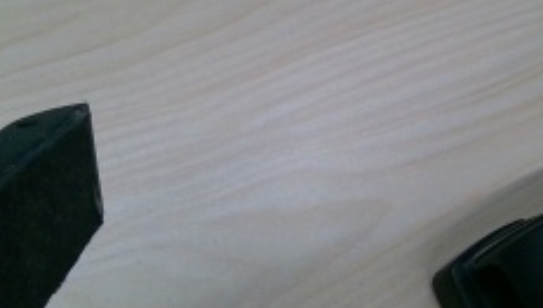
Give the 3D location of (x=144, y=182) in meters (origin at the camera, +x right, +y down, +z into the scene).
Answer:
(-0.048, 0.011, 0.202)

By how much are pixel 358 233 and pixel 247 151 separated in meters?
0.056

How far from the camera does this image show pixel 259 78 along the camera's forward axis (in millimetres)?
229

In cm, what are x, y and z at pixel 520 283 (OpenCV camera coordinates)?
(8.2, 4.2, 16.3)

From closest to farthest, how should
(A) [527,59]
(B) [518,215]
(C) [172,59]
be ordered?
1. (B) [518,215]
2. (C) [172,59]
3. (A) [527,59]

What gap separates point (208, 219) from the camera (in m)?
0.197

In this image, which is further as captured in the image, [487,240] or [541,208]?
[541,208]

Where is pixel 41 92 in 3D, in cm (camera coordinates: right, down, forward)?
(-9.4, -2.5, 21.5)

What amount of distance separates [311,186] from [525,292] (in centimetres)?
8.6

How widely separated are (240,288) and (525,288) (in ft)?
0.316

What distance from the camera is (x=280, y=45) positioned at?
0.783ft

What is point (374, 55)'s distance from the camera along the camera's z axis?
0.241 m

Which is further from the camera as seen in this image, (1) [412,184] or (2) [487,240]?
(1) [412,184]

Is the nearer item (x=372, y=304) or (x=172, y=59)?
(x=372, y=304)

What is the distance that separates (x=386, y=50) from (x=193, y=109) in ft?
0.321

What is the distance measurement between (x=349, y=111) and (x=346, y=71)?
2.2 centimetres

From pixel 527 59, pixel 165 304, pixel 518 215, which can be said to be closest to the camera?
pixel 165 304

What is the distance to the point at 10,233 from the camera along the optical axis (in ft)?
0.236

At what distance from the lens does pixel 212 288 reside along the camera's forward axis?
0.186 metres

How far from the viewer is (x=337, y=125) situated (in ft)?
0.726

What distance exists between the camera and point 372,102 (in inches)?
9.00

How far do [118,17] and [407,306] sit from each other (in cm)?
17.7

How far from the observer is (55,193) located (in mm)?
82
